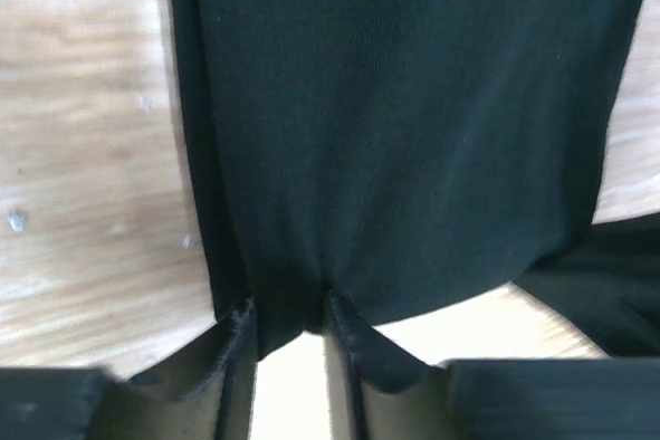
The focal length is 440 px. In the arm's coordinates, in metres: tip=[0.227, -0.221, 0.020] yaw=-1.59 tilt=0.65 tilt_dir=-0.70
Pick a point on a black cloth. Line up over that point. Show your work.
Black cloth: pixel (395, 131)
Going straight down, the gripper lands at: (293, 295)
Gap right in the image ≈ 0.038 m
Gap up in the image ≈ 0.053 m
Image right, in the arm's axes = (cos(yaw), sin(yaw)) = (cos(-1.59), sin(-1.59)) = (-0.019, -1.000)
Image up, in the arm's axes = (-sin(yaw), cos(yaw)) = (1.000, -0.019)
Move = gap right × image right + gap up × image up = 0.038 × (-0.019, -1.000) + 0.053 × (1.000, -0.019) = (0.052, -0.039) m
Target = tip + move = (0.227, -0.221) + (0.052, -0.039) = (0.279, -0.260) m
Length of the move = √(0.052² + (-0.039)²) = 0.065 m
Lined up already (within 0.02 m)? 0.065 ≥ 0.02, so no
